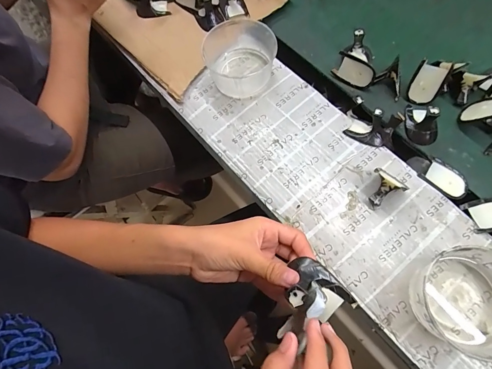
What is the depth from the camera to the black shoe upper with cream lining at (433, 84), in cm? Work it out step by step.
Edges: (407, 99), (468, 63)
Real size across the view: about 11.3 cm
Apparent size = sqrt((468 - 407)^2 + (99 - 63)^2) = 71 px
Focal length: about 300 px
Depth = focal length * real size / apparent size = 300 * 11.3 / 71 = 47.7 cm
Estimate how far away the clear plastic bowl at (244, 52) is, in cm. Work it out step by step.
Edges: (241, 16), (240, 99)
Real size across the view: about 13.7 cm
Apparent size = sqrt((241 - 240)^2 + (99 - 16)^2) = 83 px
Depth = focal length * real size / apparent size = 300 * 13.7 / 83 = 49.5 cm
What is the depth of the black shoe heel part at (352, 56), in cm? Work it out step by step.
Edges: (364, 30), (339, 79)
Real size across the view: about 9.3 cm
Apparent size = sqrt((364 - 339)^2 + (79 - 30)^2) = 55 px
Depth = focal length * real size / apparent size = 300 * 9.3 / 55 = 50.7 cm
